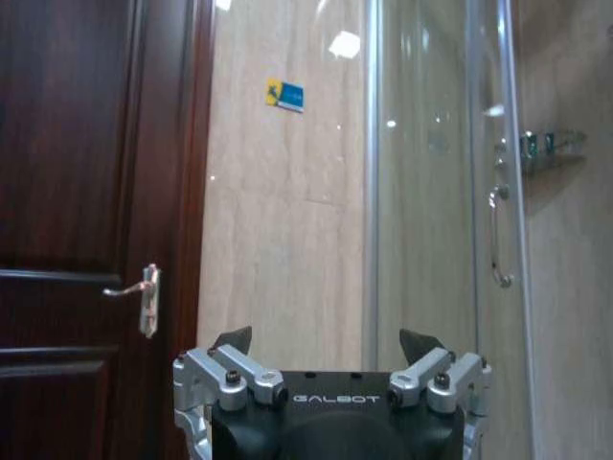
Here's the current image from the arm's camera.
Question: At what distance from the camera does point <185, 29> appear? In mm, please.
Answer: Approx. 922 mm

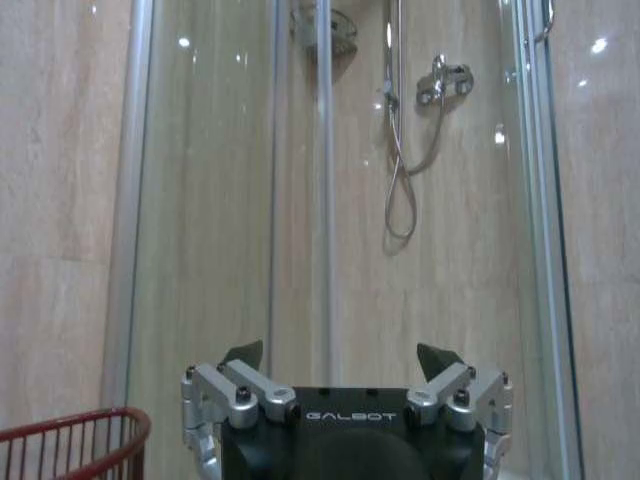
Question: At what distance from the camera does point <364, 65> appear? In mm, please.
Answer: Approx. 1416 mm

